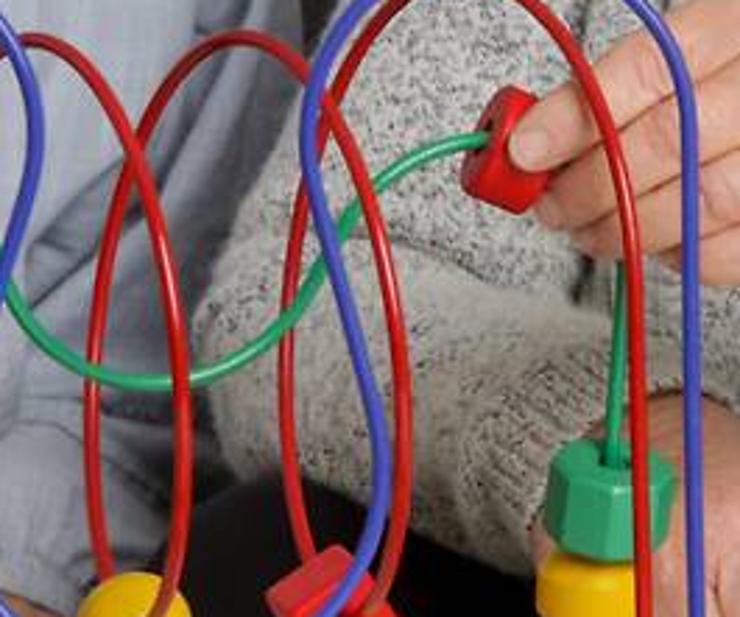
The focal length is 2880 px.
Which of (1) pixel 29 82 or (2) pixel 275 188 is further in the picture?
(2) pixel 275 188

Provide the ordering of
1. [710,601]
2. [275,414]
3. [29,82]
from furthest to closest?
[275,414], [710,601], [29,82]

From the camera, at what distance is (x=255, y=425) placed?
1376mm

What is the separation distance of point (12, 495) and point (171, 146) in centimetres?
22

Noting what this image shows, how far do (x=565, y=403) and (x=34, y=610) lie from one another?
14.4 inches

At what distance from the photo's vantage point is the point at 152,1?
150cm

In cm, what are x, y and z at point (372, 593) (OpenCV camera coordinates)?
(0, 9, 90)

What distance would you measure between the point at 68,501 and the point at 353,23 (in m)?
0.71

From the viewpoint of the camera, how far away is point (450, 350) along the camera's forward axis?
1.26 meters

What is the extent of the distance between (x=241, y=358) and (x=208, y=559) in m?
0.49

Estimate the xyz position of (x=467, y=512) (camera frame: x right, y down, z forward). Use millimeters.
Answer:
(42, 87, 1237)

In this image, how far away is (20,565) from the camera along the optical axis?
4.78 ft

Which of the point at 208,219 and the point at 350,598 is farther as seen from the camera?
the point at 208,219

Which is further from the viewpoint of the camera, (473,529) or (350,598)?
(473,529)

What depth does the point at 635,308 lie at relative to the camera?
2.75 ft

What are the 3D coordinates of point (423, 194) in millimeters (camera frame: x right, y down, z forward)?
(25, -54, 1367)

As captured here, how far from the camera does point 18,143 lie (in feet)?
4.83

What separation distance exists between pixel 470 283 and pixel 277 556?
16 cm

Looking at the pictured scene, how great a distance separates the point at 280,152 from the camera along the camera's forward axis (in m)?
1.38

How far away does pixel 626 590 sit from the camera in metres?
0.91

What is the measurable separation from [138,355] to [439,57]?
0.30m

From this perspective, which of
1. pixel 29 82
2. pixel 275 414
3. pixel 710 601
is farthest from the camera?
pixel 275 414

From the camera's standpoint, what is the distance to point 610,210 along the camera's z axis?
0.88 m
